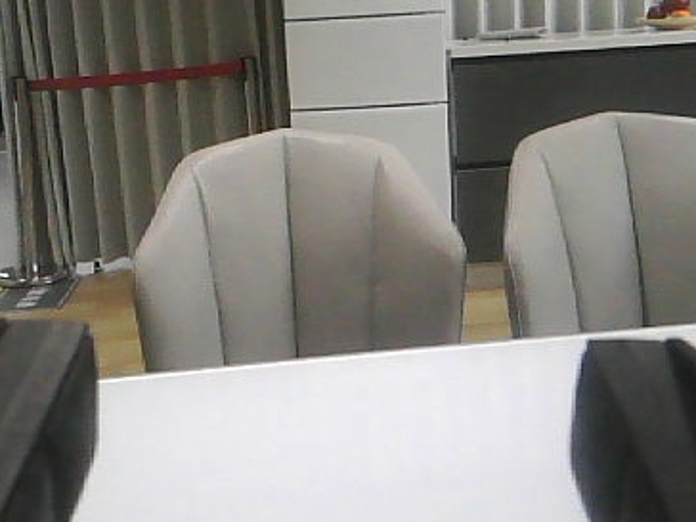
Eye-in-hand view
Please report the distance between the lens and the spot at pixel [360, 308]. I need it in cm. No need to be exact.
143 centimetres
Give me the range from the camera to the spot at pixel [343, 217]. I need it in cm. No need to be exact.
143 centimetres
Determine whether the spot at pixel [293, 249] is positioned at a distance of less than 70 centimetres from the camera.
No
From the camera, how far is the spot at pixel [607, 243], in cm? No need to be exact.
144 centimetres
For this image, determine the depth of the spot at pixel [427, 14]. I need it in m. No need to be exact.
3.22 metres
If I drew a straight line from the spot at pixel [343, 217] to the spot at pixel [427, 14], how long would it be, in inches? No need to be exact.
78 inches
